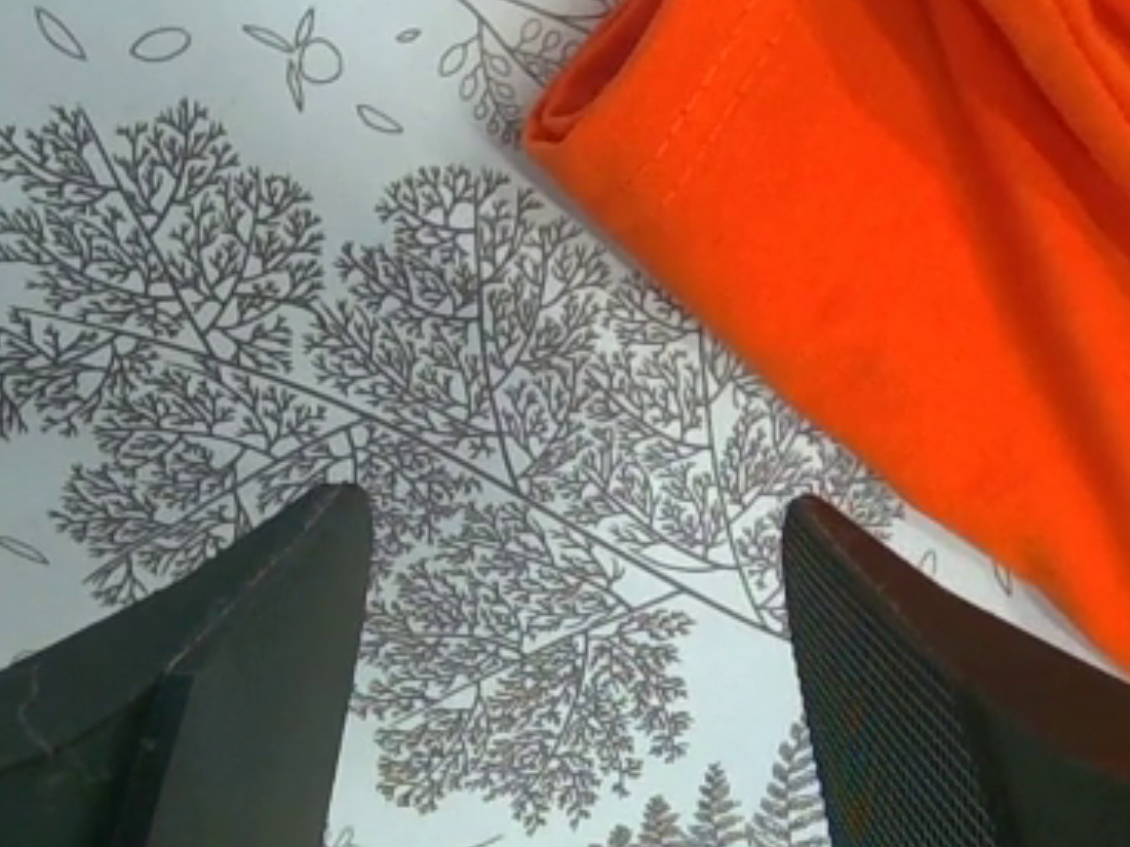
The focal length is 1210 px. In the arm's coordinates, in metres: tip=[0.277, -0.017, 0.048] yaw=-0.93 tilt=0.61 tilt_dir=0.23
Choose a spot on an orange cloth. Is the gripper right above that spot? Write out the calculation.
Orange cloth: pixel (1097, 109)
Spot straight below the gripper: (503, 418)
Offset right in the image ≈ 0.070 m
Offset up in the image ≈ 0.049 m
Image right, in the arm's axes = (cos(yaw), sin(yaw)) = (cos(-0.93), sin(-0.93)) = (0.598, -0.802)
Image up, in the arm's axes = (-sin(yaw), cos(yaw)) = (0.802, 0.598)
Move = offset right × image right + offset up × image up = 0.070 × (0.598, -0.802) + 0.049 × (0.802, 0.598) = (0.081, -0.027) m
Goal = tip + move = (0.277, -0.017) + (0.081, -0.027) = (0.358, -0.044) m
Length of the move = √(0.081² + (-0.027)²) = 0.085 m
Lined up (within 0.02 m)? 0.085 ≥ 0.02, so no
